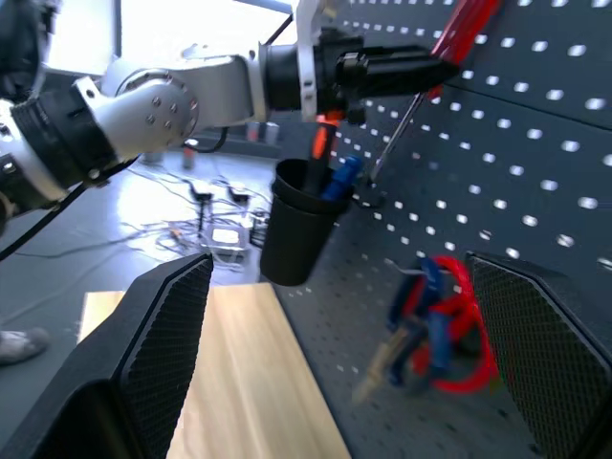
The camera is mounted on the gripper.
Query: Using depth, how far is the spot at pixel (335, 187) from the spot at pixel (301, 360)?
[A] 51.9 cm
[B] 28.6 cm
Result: B
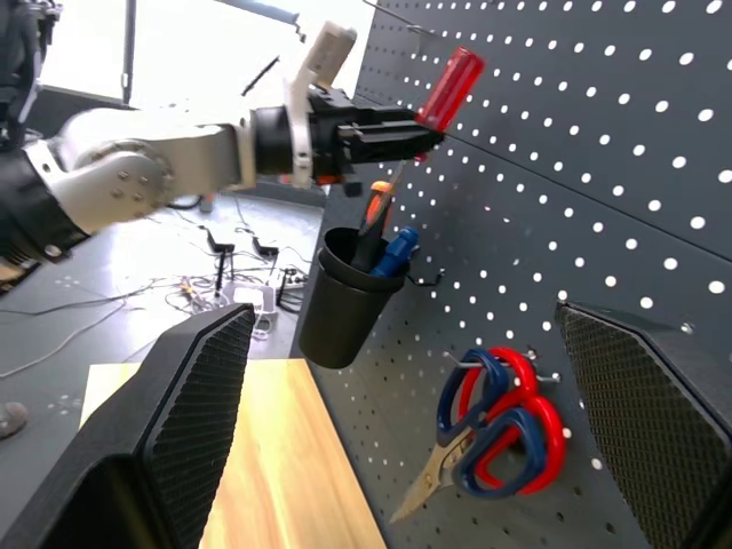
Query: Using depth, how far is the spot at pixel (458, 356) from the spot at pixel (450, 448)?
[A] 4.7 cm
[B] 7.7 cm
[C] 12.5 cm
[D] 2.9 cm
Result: B
